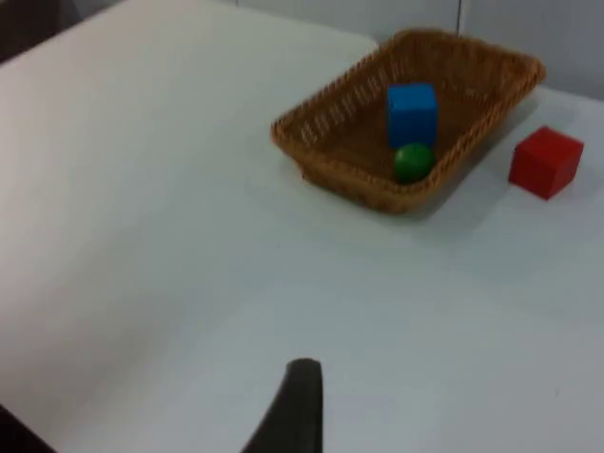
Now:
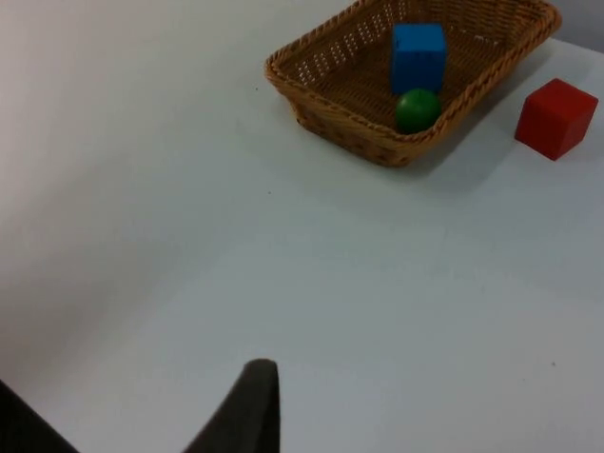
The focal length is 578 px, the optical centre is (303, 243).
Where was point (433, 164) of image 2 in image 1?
[432, 211]
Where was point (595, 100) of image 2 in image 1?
[582, 144]
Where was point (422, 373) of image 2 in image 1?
[434, 410]
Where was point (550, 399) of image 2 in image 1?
[557, 428]
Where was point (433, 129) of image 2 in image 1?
[429, 180]
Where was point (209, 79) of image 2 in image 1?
[219, 144]
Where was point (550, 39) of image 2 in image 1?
[536, 88]
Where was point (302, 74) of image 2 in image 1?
[304, 135]
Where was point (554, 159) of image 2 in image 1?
[546, 199]
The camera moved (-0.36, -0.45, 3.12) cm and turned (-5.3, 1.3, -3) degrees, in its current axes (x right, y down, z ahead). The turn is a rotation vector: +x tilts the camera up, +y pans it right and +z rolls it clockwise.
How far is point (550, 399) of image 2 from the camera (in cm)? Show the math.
Same point in image 1: (557, 428)
Lens distortion: small
With the camera's turn undone = (557, 428) rotated by (5.3, -1.3, 3) degrees = (527, 381)
Disparity in x = 527 - 550 = -23 px
Pixels from centre = 527 - 303 = 224 px
Depth = (focal length × move right - pixels from centre × move ahead) / disparity = (578 × (-0.36) - 224 × 3.12) / (-23) = (-208.08 - 698.88) / (-23) = -906.96 / (-23) = 39.4 cm
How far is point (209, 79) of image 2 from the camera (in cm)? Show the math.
Same point in image 1: (219, 144)
Lens distortion: small
With the camera's turn undone = (219, 144) rotated by (5.3, -1.3, 3) degrees = (211, 83)
Disparity in y = 83 - 79 = 4 px, too small to triangulate
Depth ≈ 67.1 cm
